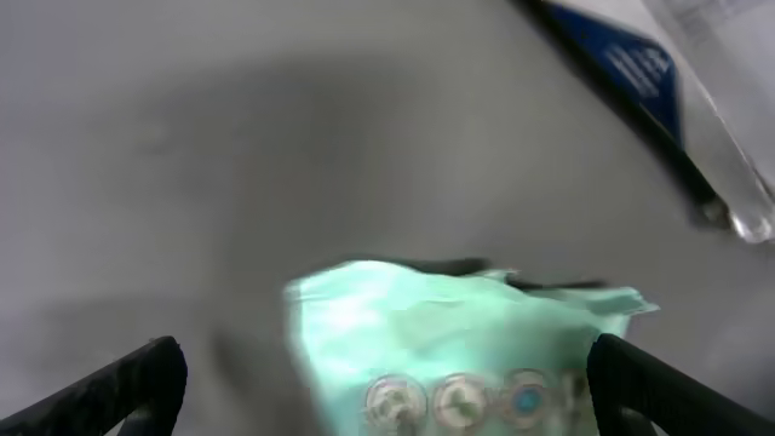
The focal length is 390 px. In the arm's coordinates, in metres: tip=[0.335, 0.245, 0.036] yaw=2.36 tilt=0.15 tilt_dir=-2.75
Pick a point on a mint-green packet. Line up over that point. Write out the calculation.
Mint-green packet: at (451, 326)
Going straight down, the gripper lands at: (385, 349)
Gap right in the image ≈ 0.016 m
Gap up in the image ≈ 0.005 m
Image right, in the arm's axes = (cos(yaw), sin(yaw)) = (cos(2.36), sin(2.36)) = (-0.710, 0.704)
Image up, in the arm's axes = (-sin(yaw), cos(yaw)) = (-0.704, -0.710)
Move = gap right * image right + gap up * image up = 0.016 * (-0.710, 0.704) + 0.005 * (-0.704, -0.710) = (-0.015, 0.008) m
New position = tip + move = (0.335, 0.245) + (-0.015, 0.008) = (0.320, 0.253) m
Distance to move = sqrt((-0.015)^2 + 0.008^2) = 0.017 m
Lined up before the move (within 0.02 m)? 0.017 < 0.02, so yes
